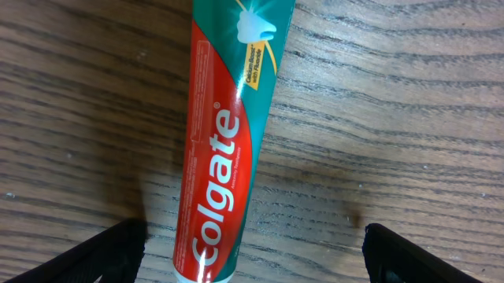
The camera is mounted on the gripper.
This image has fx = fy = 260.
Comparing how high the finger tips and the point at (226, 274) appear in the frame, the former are higher.
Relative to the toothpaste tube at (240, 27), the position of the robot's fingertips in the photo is lower.
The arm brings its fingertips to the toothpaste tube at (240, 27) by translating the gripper 2 mm to the left, 70 mm up and 2 mm back.
